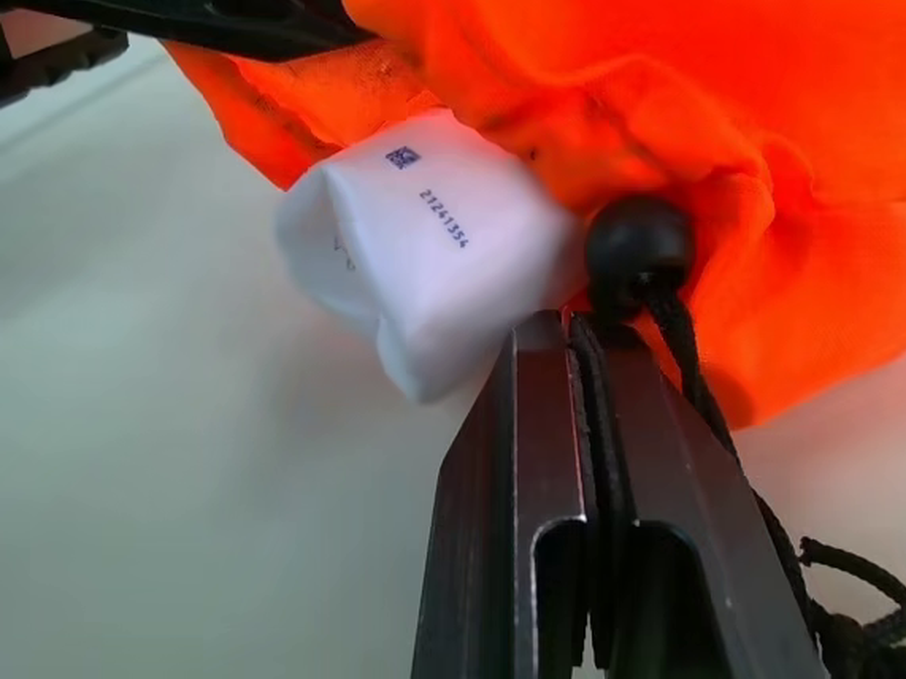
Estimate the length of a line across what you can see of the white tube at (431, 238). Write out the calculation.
Real size ≈ 3.5 cm
Edges: (346, 318), (515, 160)
Apparent size = √((515 − 346)² + (318 − 160)²) = 231 px
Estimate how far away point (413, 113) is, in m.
0.10
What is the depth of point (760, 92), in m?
0.08
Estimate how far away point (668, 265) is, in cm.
8.2
